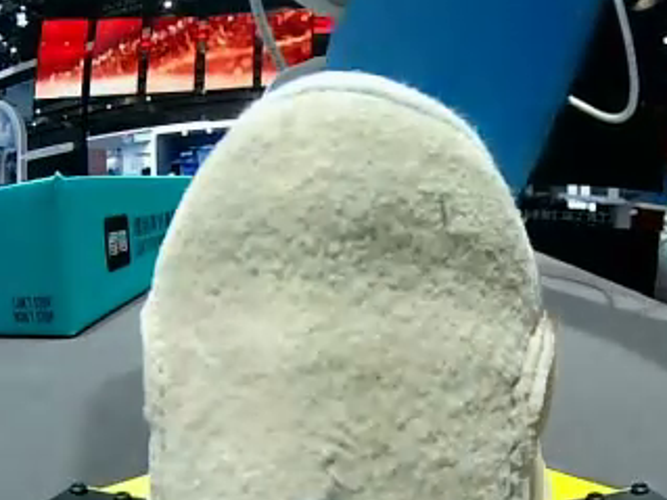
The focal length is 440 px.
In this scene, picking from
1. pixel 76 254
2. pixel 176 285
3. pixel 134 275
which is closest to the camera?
pixel 176 285

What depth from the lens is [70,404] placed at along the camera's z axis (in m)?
0.22

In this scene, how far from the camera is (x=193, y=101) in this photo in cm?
564.4

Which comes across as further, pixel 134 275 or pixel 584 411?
pixel 134 275

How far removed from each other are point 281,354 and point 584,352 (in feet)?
0.99

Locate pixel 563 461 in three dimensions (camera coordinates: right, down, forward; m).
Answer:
(0.099, 0.090, 0.157)

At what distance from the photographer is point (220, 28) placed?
558.9 centimetres

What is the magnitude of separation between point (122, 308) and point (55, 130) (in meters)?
6.25

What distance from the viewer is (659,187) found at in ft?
7.48

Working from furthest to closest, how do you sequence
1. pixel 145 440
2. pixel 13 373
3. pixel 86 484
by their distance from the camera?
pixel 13 373, pixel 145 440, pixel 86 484

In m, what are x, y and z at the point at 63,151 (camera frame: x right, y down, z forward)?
(-3.751, -1.469, 5.241)

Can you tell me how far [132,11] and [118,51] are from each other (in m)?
0.62

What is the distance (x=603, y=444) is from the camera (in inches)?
6.48

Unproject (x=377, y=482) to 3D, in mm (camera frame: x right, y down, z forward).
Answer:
(5, 26, 45)

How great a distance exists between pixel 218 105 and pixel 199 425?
621.7 centimetres

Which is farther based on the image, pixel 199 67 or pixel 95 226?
pixel 199 67

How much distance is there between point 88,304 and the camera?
370 mm

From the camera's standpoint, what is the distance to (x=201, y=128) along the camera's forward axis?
5.70 meters

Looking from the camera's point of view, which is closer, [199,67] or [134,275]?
[134,275]

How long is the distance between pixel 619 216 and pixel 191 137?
5.16m

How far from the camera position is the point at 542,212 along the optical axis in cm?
240.7

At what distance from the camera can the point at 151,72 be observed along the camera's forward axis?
543.9 centimetres

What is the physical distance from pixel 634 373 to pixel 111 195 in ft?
1.60
